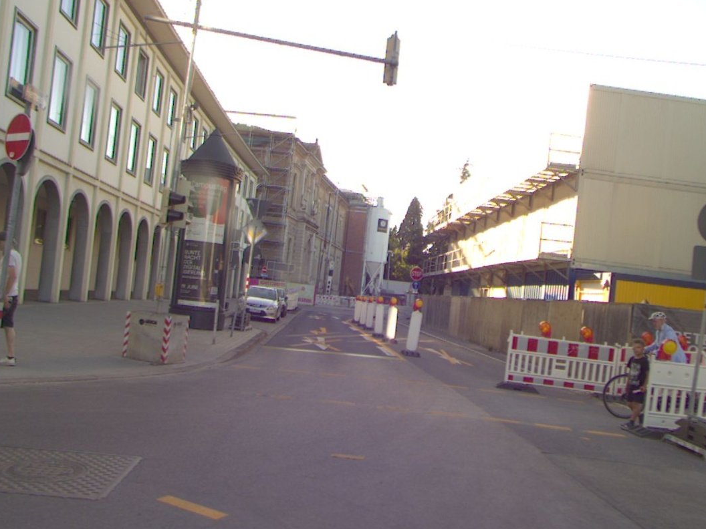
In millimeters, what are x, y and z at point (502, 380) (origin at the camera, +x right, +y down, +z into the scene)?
(3164, 2361, 13801)

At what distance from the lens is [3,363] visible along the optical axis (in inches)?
349

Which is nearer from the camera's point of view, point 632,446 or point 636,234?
point 632,446

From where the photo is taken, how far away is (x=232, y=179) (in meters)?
18.2

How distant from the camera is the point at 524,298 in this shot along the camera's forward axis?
72.9ft

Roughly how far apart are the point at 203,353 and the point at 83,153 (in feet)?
42.9

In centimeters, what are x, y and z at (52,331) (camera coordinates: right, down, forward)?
(-578, 125, 1281)

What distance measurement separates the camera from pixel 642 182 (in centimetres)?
2124

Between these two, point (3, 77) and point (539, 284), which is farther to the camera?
point (539, 284)

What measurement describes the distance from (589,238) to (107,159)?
57.7 feet

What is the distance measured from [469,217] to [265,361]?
2371 centimetres

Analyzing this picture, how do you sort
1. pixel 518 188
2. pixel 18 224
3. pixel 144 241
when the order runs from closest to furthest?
pixel 18 224
pixel 518 188
pixel 144 241

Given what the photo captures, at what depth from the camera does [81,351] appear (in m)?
11.0

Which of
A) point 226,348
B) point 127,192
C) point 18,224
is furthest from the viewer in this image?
point 127,192

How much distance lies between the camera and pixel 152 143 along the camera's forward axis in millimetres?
31489

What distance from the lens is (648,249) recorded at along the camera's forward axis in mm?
21162

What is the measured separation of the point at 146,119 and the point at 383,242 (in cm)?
4970

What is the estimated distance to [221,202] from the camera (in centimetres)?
1808

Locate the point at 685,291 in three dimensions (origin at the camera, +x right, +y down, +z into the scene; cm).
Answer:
(940, 74, 1837)

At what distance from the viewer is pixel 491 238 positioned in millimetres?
27344

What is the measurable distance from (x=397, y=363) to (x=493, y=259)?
12790 millimetres

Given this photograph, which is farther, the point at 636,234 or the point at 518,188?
the point at 518,188

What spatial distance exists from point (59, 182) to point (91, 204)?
3.05m
